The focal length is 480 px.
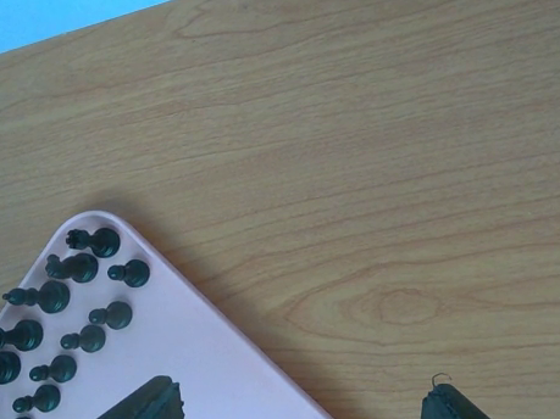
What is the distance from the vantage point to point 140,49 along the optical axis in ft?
0.977

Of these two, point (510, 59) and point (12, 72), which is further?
point (12, 72)

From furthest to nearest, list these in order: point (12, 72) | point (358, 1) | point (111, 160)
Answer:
point (12, 72) → point (111, 160) → point (358, 1)

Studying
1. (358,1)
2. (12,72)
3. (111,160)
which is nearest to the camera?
(358,1)

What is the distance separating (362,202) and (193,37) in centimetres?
14.2

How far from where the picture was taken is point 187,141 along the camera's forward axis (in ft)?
0.906

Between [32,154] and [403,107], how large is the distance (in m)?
0.234

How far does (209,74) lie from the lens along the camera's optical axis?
278 millimetres

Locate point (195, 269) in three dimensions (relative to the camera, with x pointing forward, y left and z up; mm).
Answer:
(262, 46, -33)

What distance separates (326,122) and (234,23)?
0.272 feet

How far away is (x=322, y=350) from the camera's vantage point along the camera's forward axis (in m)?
0.231

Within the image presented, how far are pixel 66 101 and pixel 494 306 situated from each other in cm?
27.7

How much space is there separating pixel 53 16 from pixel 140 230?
0.147 meters

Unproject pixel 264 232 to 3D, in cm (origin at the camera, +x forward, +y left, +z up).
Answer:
(25.1, 0.8, -1.2)

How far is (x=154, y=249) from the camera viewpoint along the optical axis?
0.264 metres

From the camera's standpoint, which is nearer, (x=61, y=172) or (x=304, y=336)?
(x=304, y=336)

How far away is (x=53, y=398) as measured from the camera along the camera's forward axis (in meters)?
0.273

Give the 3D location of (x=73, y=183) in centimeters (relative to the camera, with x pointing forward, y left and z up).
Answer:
(30.0, 12.6, 1.6)

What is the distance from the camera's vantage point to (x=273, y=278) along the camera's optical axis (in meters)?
0.246

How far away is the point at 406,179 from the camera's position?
0.230 meters

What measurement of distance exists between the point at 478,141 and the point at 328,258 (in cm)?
9.0

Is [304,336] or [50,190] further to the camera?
[50,190]

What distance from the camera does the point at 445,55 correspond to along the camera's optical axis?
0.233 metres
